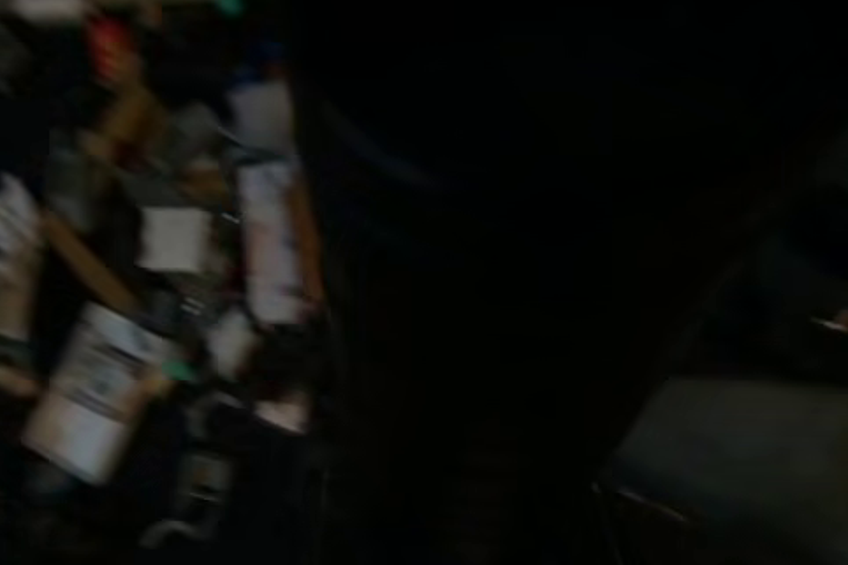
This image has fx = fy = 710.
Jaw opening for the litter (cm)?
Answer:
Roughly 9.6 cm.
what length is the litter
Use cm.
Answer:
About 16.0 cm, I think.
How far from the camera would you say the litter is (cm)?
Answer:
Close to 70.5 cm.
